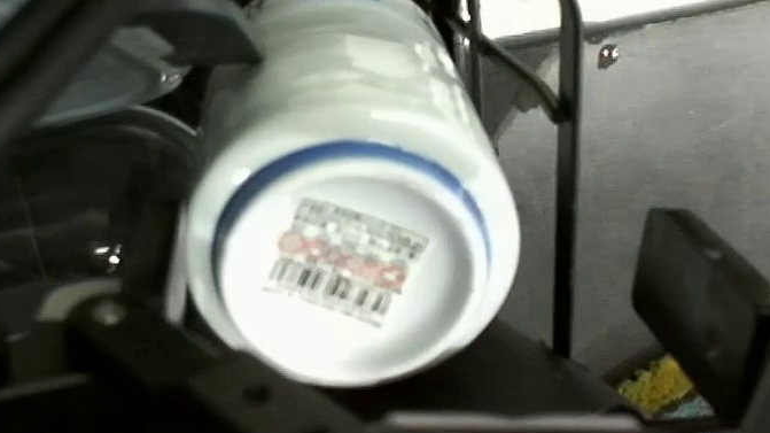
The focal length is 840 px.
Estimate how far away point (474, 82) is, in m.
0.240
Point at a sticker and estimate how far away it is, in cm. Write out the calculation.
Location: (349, 254)
Endpoints: (277, 239), (405, 282)
Size in the image = √((405 − 277)² + (282 − 239)²) = 135 px
Real size ≈ 2.8 cm
Distance from the camera = focal length × real size / size in the image = 840 × 2.8 / 135 = 17.4 cm
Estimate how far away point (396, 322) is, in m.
0.176
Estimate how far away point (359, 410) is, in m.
0.188
